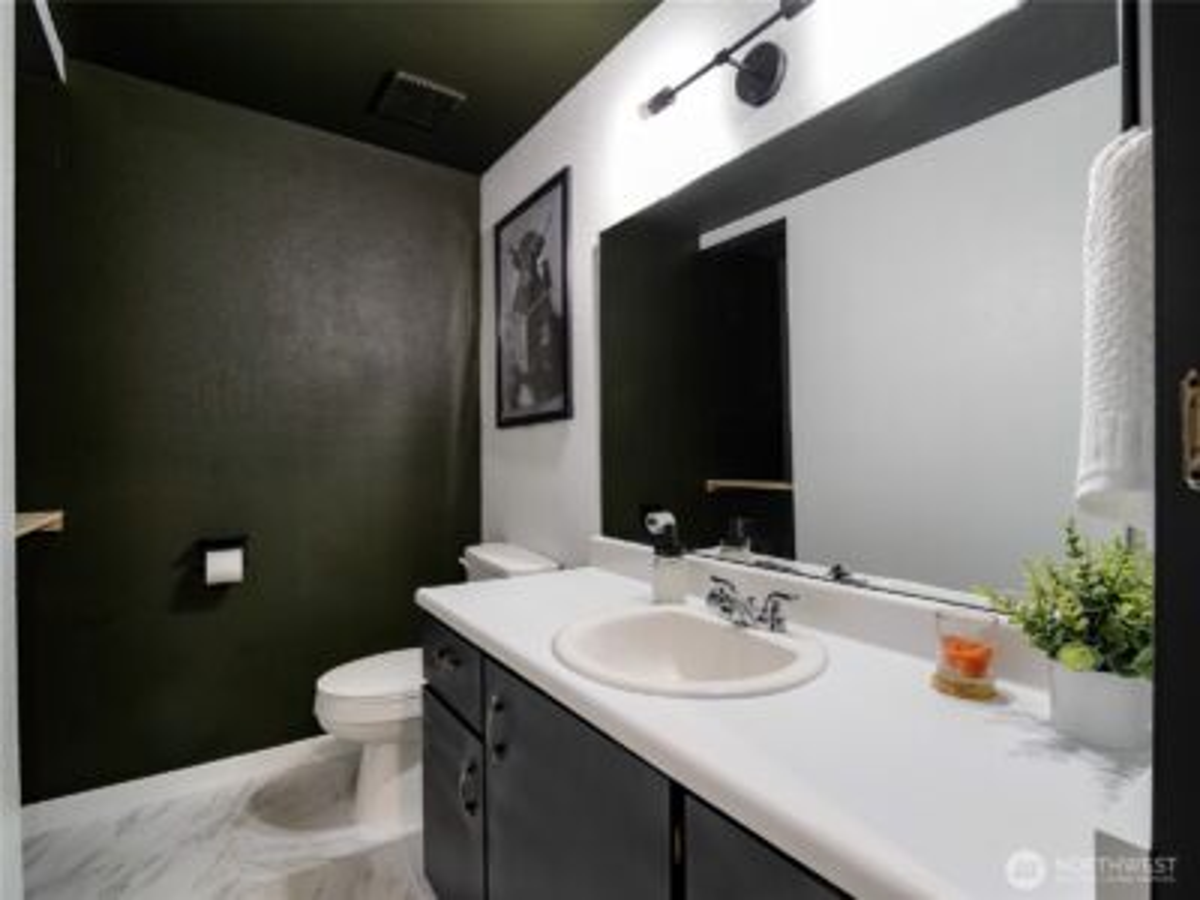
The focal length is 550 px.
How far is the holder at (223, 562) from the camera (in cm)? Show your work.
Edges: (223, 538), (223, 587)
Physical size ≈ 18.1 cm
Size in pixels = 587 - 538 = 49 px
Distance = focal length × physical size / size in pixels = 550 × 18.1 / 49 = 203.2 cm
